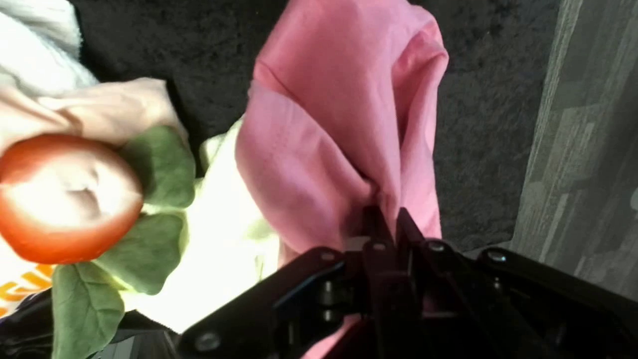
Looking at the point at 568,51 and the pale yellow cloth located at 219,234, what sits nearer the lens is the pale yellow cloth located at 219,234.
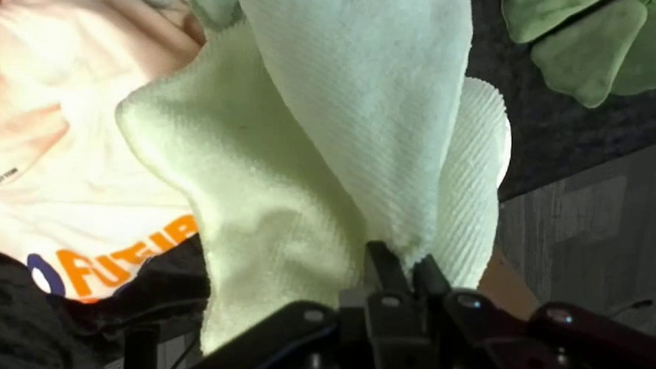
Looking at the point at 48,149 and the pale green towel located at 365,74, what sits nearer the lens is the pale green towel located at 365,74.
